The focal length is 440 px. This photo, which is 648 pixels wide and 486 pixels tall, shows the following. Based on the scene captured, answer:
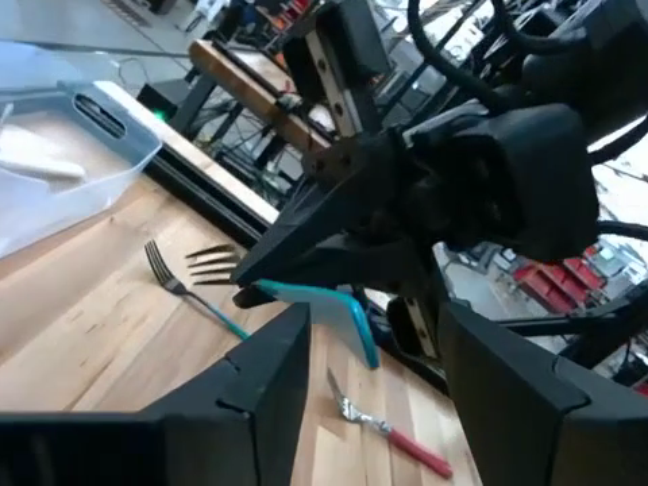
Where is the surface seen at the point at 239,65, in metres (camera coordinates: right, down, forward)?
(-0.294, -0.623, 1.547)

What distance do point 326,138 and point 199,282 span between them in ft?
3.99

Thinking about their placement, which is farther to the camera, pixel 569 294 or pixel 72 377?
pixel 569 294

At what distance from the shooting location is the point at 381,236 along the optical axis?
0.20m

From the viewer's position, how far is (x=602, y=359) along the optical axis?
580mm

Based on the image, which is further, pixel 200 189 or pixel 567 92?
pixel 200 189

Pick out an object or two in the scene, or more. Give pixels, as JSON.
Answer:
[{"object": "blue handle", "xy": [340, 315]}]

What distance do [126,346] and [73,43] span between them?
129.30 inches

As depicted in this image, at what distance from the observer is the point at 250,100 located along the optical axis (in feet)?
4.81

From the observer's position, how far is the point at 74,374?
282 mm

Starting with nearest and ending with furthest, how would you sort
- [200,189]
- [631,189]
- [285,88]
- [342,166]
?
[342,166], [200,189], [285,88], [631,189]

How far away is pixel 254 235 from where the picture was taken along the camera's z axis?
1.859 ft

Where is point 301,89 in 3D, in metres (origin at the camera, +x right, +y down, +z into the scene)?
(-0.011, -0.078, 0.223)

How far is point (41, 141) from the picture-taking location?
0.43 metres

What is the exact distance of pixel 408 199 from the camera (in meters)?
0.19

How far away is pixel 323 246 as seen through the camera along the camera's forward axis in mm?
196

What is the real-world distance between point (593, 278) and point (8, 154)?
468.2cm

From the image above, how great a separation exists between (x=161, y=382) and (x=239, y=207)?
0.32m
